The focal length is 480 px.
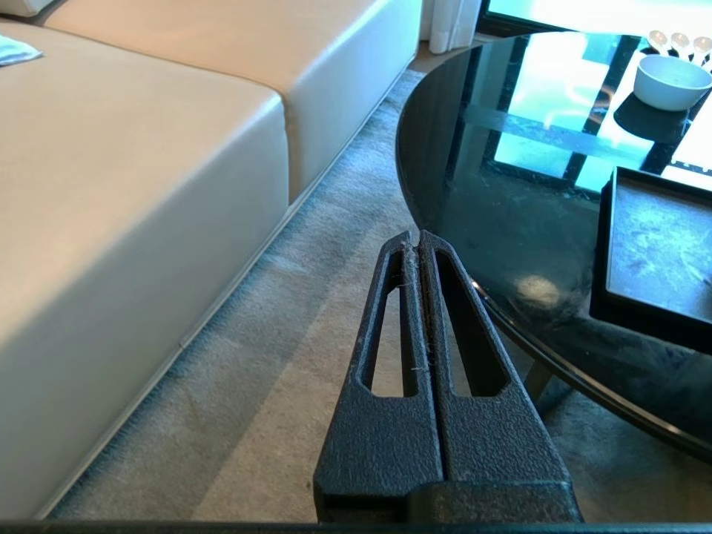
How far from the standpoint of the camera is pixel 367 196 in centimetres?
130.2

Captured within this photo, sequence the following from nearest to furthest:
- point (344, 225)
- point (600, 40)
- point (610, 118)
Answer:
point (610, 118)
point (600, 40)
point (344, 225)

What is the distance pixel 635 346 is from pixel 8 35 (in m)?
1.130

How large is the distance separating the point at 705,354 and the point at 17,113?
91.2 cm

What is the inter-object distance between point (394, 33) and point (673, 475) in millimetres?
1142

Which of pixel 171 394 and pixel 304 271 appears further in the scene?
pixel 304 271

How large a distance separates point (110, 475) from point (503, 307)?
687 millimetres

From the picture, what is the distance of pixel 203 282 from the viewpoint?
776mm

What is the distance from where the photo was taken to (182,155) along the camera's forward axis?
2.193 ft

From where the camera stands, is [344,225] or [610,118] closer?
[610,118]

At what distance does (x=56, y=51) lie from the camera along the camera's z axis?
0.855 m

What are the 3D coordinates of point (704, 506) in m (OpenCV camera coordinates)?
(0.580, 0.399, 0.767)

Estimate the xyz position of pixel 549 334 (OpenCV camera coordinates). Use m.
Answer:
(0.186, 0.065, 0.456)

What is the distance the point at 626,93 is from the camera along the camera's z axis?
818mm

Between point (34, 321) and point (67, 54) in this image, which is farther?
point (67, 54)

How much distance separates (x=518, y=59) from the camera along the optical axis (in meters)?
0.893

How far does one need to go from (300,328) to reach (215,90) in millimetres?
476

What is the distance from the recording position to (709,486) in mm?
792

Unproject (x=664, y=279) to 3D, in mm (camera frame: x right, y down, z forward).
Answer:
(328, 14, 498)

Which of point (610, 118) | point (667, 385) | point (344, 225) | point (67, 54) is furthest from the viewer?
point (344, 225)

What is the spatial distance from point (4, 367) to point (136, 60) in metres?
0.599

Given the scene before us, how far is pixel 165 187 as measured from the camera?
0.624 meters

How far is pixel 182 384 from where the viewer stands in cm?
89.5
